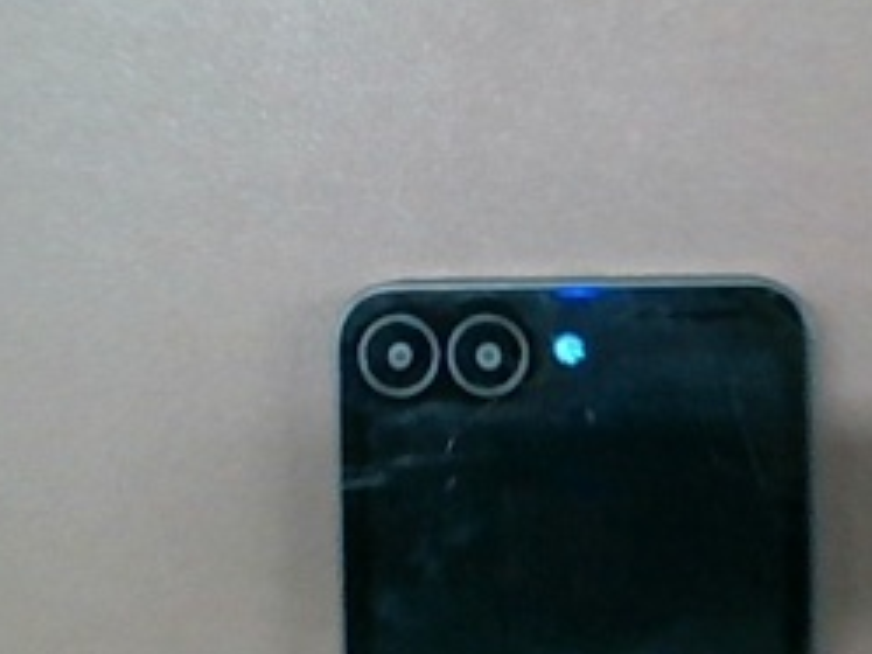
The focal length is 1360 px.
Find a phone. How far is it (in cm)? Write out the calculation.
Location: (572, 452)
Endpoints: (346, 549), (811, 545)
Span in pixels = sqrt((811 - 346)^2 + (549 - 545)^2) = 465 px
True span: about 7.3 cm
Distance from the camera = focal length * true span / span in pixels = 1360 * 7.3 / 465 = 21.4 cm
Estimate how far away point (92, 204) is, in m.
0.219
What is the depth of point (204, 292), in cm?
21.9
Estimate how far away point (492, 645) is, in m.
0.214
